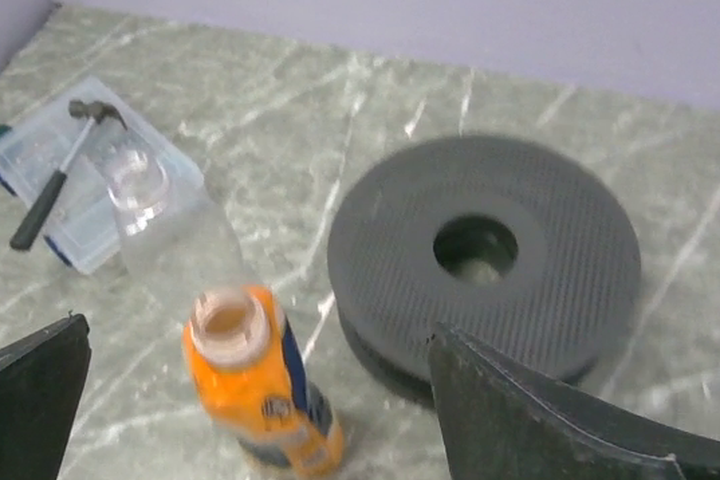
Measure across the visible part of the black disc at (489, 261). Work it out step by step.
True span ≈ 19.8 cm
Edge pixels: (332, 287), (635, 238)
Span in the image = sqrt((635 - 332)^2 + (287 - 238)^2) = 307 px
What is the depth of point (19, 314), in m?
0.516
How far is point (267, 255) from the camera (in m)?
0.498
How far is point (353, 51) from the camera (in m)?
0.610
